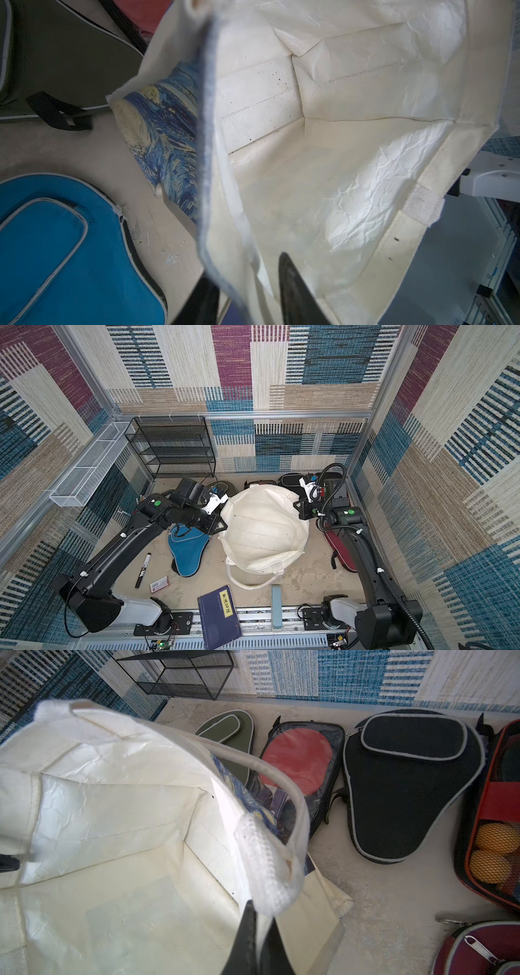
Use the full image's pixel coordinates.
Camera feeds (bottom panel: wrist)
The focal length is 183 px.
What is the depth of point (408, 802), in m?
0.29
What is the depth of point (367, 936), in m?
0.27
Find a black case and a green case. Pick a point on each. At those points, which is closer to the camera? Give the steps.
Black case: at (408, 785), depth ≈ 30.2 cm
Green case: at (222, 731), depth ≈ 52.6 cm
Compare the depths: 30.2 < 52.6
Closer to the camera: black case
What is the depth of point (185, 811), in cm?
31.2
